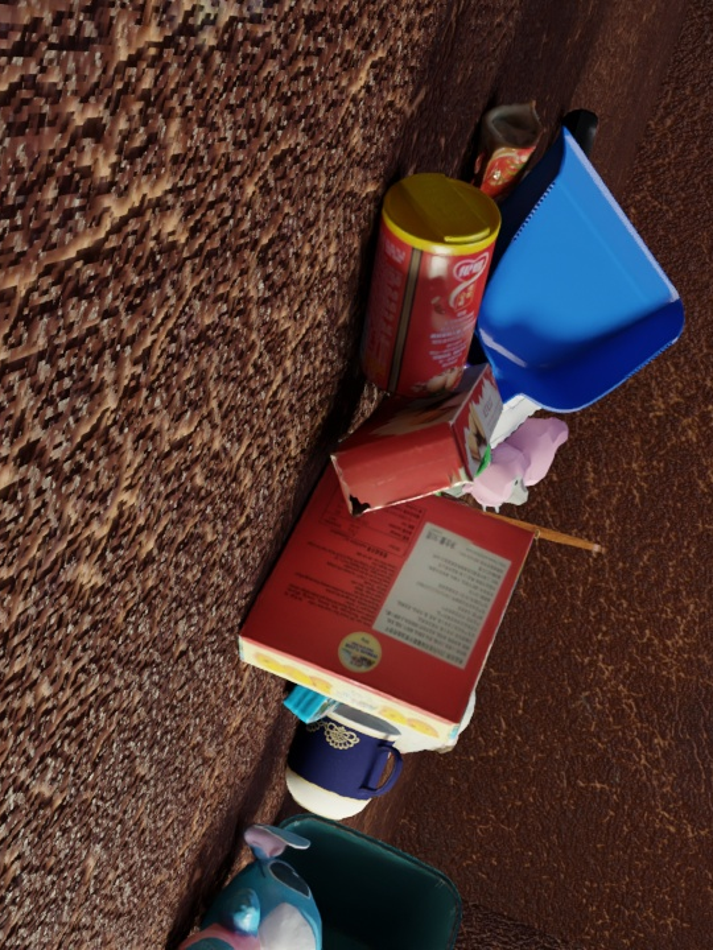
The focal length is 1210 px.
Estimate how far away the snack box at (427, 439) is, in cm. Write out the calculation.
Endpoints: (334, 471), (502, 402)
True size: about 11.9 cm
Size in the image = sqrt((502 - 334)^2 + (471 - 402)^2) = 182 px
Depth = focal length * true size / size in the image = 1210 * 11.9 / 182 = 79.1 cm
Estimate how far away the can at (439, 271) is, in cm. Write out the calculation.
Endpoints: (446, 175), (393, 395)
True size: about 13.3 cm
Size in the image = sqrt((446 - 393)^2 + (395 - 175)^2) = 226 px
Depth = focal length * true size / size in the image = 1210 * 13.3 / 226 = 71.2 cm
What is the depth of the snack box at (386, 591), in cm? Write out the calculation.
Endpoints: (283, 546), (492, 645)
True size: about 14.5 cm
Size in the image = sqrt((492 - 283)^2 + (645 - 546)^2) = 231 px
Depth = focal length * true size / size in the image = 1210 * 14.5 / 231 = 76.0 cm
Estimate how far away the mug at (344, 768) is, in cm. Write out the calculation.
Endpoints: (289, 749), (395, 784)
True size: about 9.9 cm
Size in the image = sqrt((395 - 289)^2 + (784 - 749)^2) = 112 px
Depth = focal length * true size / size in the image = 1210 * 9.9 / 112 = 107.0 cm
